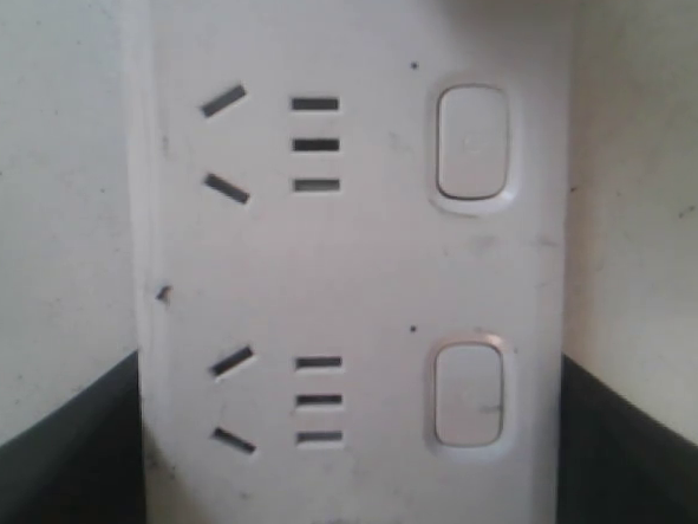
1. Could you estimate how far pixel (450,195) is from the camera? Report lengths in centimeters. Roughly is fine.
~8cm.
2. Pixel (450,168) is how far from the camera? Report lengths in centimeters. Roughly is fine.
~8cm.
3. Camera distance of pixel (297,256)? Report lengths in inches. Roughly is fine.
~3in.
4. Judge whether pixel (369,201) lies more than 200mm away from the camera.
No.
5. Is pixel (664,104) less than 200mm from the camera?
Yes.
